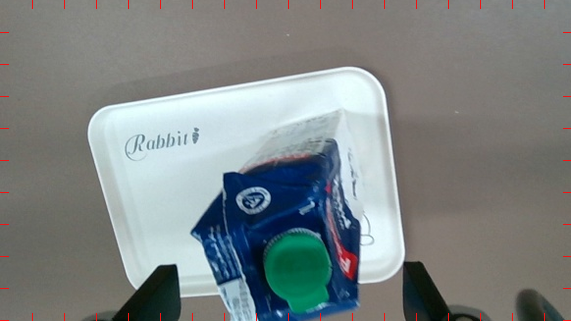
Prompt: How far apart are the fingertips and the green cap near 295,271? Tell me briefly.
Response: My estimate: 14 mm.

